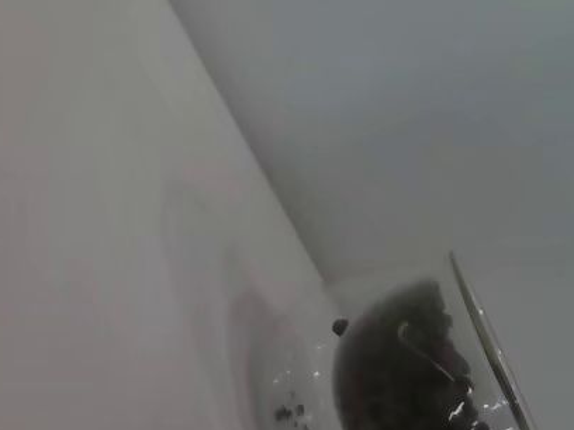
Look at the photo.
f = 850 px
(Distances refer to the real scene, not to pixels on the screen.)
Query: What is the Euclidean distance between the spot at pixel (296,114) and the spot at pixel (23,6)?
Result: Approx. 9.1 in
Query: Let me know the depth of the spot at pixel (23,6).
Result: Approx. 9.2 in
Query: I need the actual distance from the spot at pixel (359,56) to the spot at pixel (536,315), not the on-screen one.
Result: Approx. 7.7 in
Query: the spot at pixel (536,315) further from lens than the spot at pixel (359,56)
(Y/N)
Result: Y
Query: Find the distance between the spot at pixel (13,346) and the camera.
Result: Approx. 6.3 in
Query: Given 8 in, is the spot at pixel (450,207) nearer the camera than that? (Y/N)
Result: N
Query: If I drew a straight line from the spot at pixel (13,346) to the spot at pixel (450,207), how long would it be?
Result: Approx. 13.9 in
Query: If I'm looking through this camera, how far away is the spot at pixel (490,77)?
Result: Approx. 17.5 in
